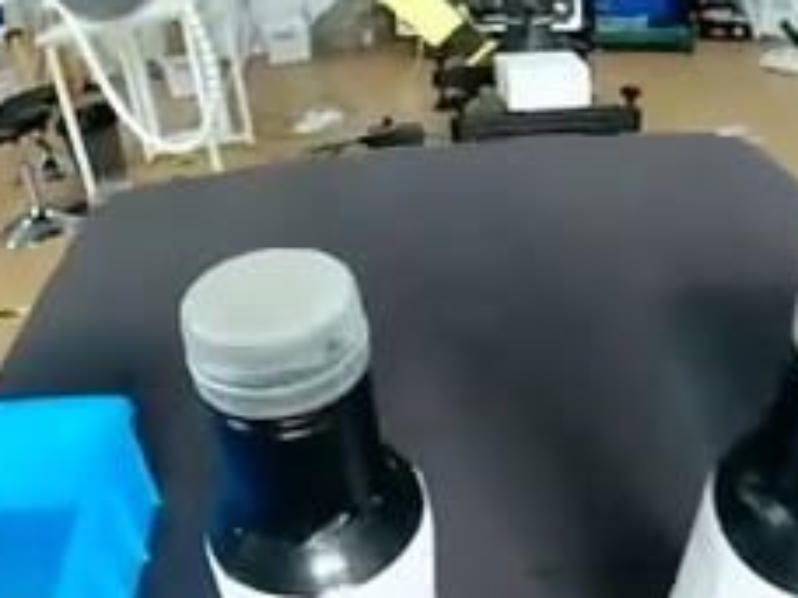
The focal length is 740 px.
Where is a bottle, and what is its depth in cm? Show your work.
Position in the image: (320, 522)
Edges: (212, 527), (424, 501)
Apparent span = sqrt((424 - 212)**2 + (527 - 501)**2) = 214 px
Physical span ~ 5.4 cm
Distance from the camera = focal length * physical span / apparent span = 740 * 5.4 / 214 = 18.7 cm
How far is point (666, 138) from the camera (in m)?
0.673
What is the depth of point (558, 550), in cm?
33.1
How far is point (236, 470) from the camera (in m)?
0.170
